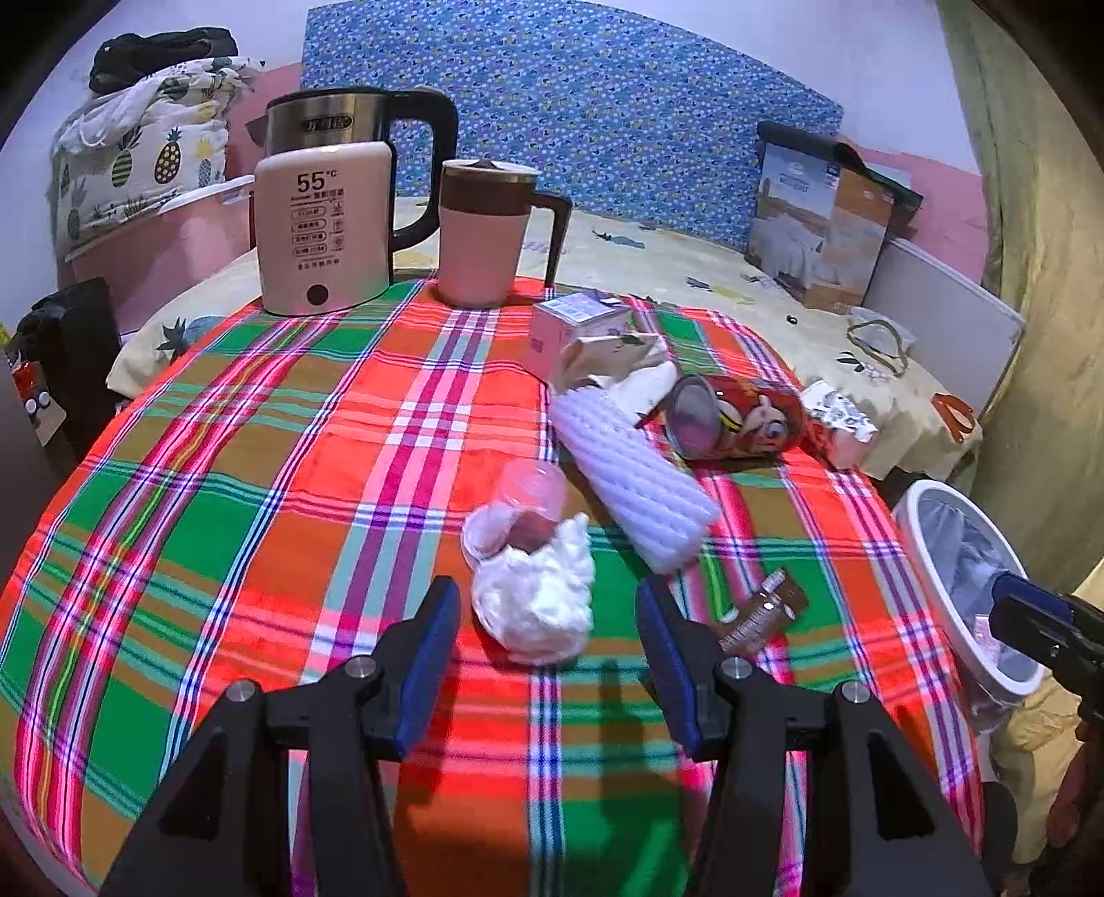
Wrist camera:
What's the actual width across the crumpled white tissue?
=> 4.2 cm
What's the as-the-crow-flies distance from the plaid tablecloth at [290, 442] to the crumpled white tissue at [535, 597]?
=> 16.8 cm
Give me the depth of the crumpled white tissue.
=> 13.1 cm
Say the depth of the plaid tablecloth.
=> 20.6 cm
